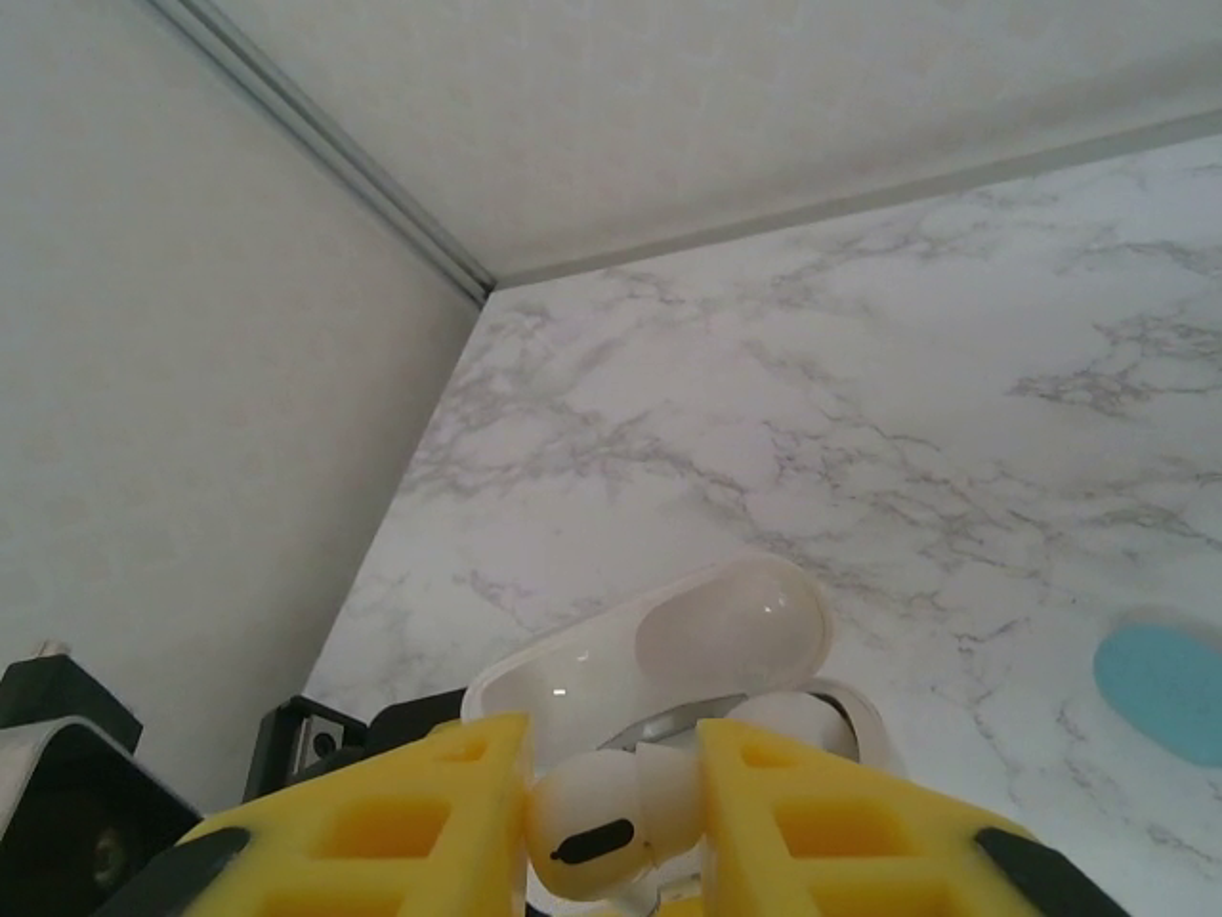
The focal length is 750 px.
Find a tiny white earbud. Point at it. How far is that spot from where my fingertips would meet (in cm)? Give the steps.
Where the fingertips would meet: at (622, 742), depth ~ 9.4 cm
Tiny white earbud: at (795, 715), depth ~ 10.2 cm
Forward = object depth - fingertip depth = 10.2 - 9.4 = 0.8 cm
Right of the fingertips ~ 2.4 cm
Down from the fingertips ~ 0.0 cm
Distance = sqrt(forward**2 + right**2 + down**2) = sqrt(0.8**2 + 2.4**2 + 0.0**2) = 2.5 cm
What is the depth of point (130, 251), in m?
0.622
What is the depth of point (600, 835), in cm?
8.4
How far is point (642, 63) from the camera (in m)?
0.552
